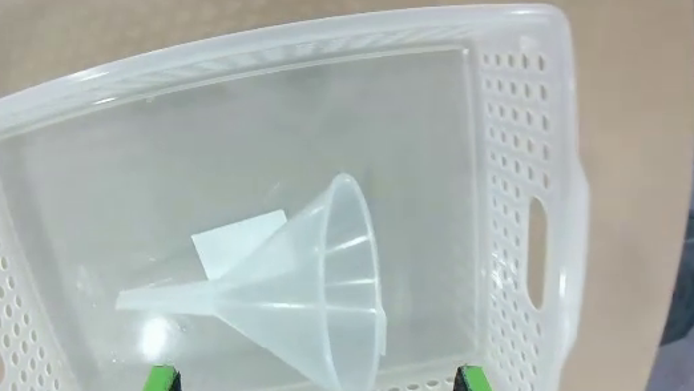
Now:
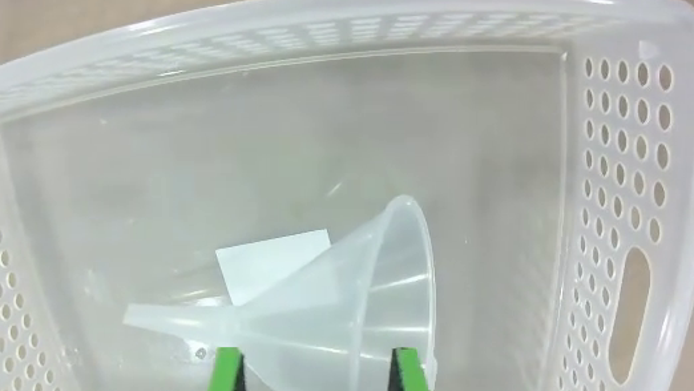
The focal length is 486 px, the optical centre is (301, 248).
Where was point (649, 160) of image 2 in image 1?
[536, 127]
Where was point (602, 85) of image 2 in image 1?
[496, 73]
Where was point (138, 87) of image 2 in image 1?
[116, 104]
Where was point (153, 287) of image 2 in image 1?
[138, 275]
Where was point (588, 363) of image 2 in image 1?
[512, 300]
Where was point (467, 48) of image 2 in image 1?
[385, 53]
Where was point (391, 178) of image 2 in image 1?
[331, 163]
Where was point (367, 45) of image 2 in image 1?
[304, 57]
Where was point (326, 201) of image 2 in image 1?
[280, 186]
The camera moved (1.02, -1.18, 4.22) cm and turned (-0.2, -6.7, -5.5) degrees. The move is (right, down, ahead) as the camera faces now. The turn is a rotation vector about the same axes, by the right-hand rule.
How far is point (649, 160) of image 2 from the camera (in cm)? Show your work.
Match in image 1: (536, 127)
Lens distortion: too large to triangulate
Depth by eye ≈ 12.3 cm
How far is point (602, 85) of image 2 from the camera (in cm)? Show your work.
Match in image 1: (496, 73)
Lens distortion: too large to triangulate
Depth by eye ≈ 14.6 cm
